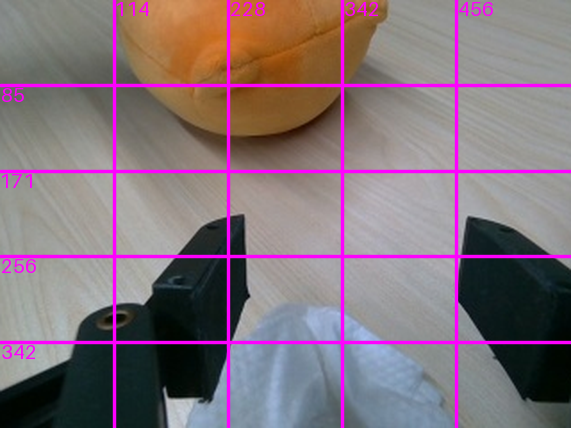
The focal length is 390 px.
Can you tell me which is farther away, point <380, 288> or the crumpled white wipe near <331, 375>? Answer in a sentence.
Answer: It's point <380, 288>.
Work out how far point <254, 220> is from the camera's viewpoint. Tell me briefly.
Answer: Approximately 19.9 centimetres.
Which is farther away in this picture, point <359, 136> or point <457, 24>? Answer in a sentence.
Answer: That's point <457, 24>.
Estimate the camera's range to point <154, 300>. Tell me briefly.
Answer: Depth: 7.0 centimetres.
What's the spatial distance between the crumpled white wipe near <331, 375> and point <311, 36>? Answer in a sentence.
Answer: I get 13.9 centimetres.
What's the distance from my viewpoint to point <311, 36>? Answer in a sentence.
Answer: The camera is 17.0 centimetres from point <311, 36>.
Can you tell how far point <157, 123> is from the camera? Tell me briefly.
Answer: Depth: 26.2 centimetres.
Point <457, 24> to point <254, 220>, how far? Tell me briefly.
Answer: Best guess: 22.9 centimetres.
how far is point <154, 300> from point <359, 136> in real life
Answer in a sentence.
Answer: That's roughly 18.0 centimetres.
